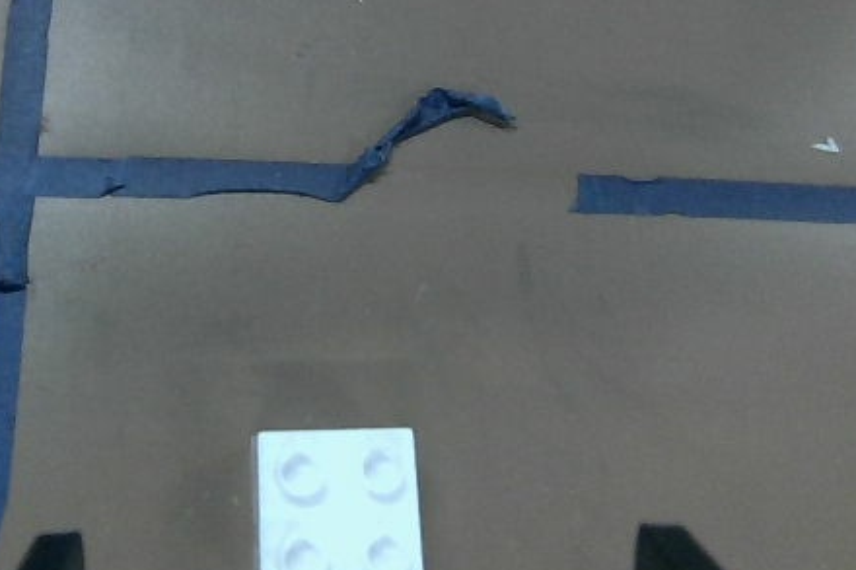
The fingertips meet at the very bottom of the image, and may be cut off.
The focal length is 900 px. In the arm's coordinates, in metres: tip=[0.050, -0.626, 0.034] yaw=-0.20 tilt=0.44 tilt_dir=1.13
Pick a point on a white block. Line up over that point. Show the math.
White block: pixel (337, 489)
Spot straight below the gripper: (342, 555)
Offset right in the picture ≈ 0.000 m
Offset up in the picture ≈ 0.012 m
Picture right, in the arm's axes = (cos(yaw), sin(yaw)) = (cos(-0.20), sin(-0.20)) = (0.980, -0.199)
Picture up, in the arm's axes = (-sin(yaw), cos(yaw)) = (0.199, 0.980)
Move = offset right * picture right + offset up * picture up = 0.000 * (0.980, -0.199) + 0.012 * (0.199, 0.980) = (0.002, 0.012) m
Goal = tip + move = (0.050, -0.626) + (0.002, 0.012) = (0.052, -0.614) m
Length of the move = sqrt(0.002^2 + 0.012^2) = 0.012 m
Lined up already (within 0.02 m)? 0.012 < 0.02, so yes
